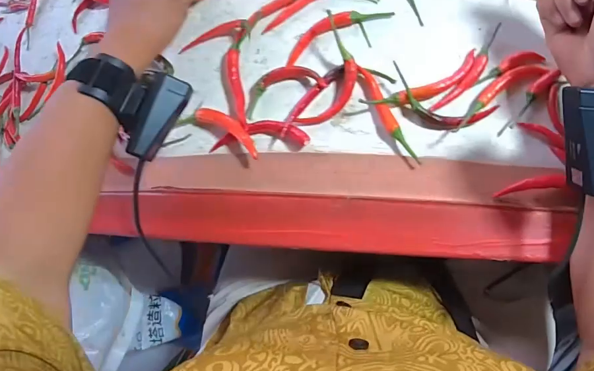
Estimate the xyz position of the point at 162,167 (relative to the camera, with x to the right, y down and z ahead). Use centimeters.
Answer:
(-13.1, -2.0, 38.1)

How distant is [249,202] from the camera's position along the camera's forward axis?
1.098 feet

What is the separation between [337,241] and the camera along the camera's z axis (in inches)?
12.63

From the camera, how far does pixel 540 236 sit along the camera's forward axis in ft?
0.924

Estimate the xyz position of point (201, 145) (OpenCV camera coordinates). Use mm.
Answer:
(-87, -38, 366)

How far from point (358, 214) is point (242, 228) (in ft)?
0.313

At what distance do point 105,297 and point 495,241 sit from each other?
448mm

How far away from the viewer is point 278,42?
358mm

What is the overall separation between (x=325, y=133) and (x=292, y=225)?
0.083 meters

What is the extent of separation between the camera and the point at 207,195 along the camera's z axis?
0.340m

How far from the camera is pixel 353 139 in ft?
1.101

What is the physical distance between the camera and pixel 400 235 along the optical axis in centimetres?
31.1

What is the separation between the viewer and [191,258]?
2.320ft

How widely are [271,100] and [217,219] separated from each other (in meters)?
0.114

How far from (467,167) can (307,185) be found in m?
0.134

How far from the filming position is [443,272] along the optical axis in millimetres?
408

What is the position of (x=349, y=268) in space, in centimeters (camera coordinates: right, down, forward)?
(5.4, 8.6, 41.3)

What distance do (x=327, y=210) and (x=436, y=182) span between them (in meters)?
0.092
